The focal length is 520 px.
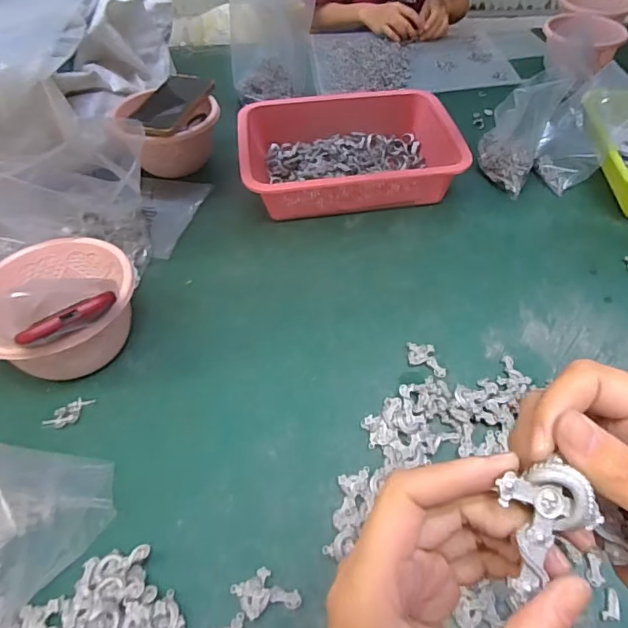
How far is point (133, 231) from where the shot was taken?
663 millimetres

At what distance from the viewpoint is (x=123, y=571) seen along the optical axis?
432 millimetres

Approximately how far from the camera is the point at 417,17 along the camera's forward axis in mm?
1033

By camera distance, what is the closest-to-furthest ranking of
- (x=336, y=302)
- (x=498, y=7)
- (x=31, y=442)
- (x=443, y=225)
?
(x=31, y=442) → (x=336, y=302) → (x=443, y=225) → (x=498, y=7)

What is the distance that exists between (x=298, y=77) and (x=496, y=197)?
43.3cm

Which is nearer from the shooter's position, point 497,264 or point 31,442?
point 31,442

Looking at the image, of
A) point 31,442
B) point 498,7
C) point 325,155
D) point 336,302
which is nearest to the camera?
point 31,442

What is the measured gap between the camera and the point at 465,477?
17.9 centimetres

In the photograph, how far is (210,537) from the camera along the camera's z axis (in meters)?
0.451

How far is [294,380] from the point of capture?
541mm

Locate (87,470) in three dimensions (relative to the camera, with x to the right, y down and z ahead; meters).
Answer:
(-0.196, 0.134, 0.491)

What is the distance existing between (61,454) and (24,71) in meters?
0.463

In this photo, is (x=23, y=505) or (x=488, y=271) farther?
(x=488, y=271)

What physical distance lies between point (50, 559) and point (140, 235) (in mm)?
365

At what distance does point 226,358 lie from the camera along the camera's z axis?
56.5cm

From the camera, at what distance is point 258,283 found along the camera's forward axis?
2.061ft

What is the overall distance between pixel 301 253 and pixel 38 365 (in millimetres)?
308

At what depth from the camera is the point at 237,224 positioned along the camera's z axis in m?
0.703

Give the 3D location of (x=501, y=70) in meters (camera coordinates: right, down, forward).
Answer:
(0.382, -0.495, 0.974)

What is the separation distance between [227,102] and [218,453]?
2.689ft

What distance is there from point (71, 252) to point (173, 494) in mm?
279

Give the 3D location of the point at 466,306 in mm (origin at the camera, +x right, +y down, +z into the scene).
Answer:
(177, -11, 580)

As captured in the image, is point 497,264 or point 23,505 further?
point 497,264
